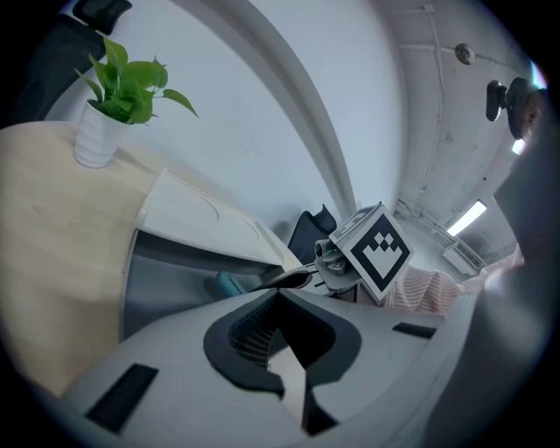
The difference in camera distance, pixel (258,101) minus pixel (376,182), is -89.6cm.
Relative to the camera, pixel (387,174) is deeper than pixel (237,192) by 74.8cm.
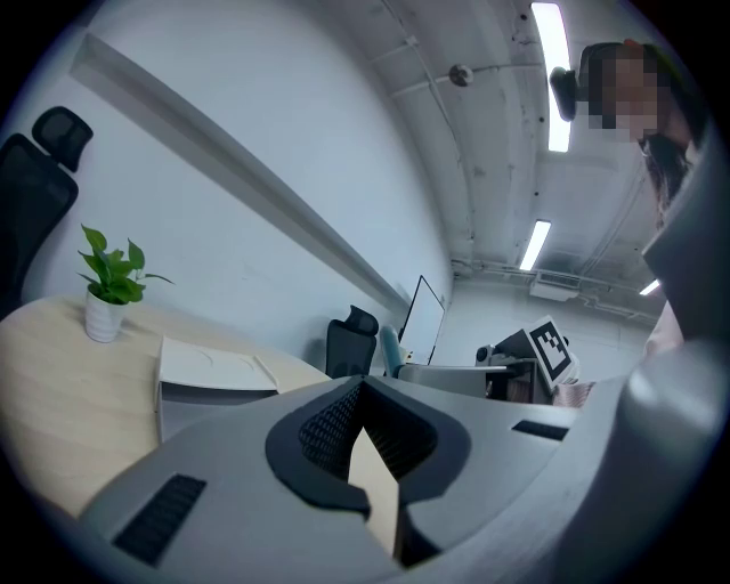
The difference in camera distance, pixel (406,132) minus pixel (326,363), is 53.3cm.
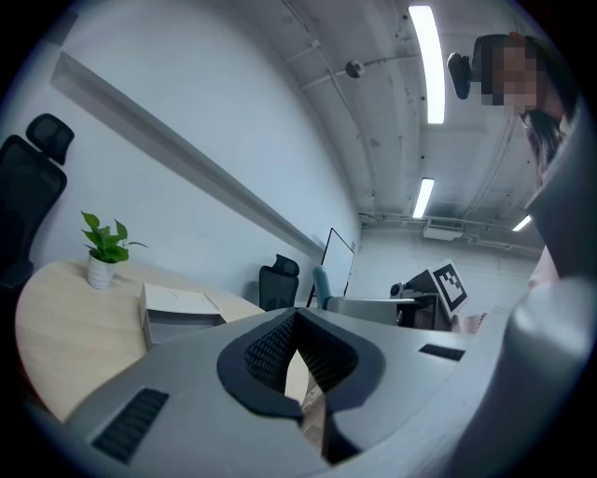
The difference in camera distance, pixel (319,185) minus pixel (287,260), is 44.8cm.
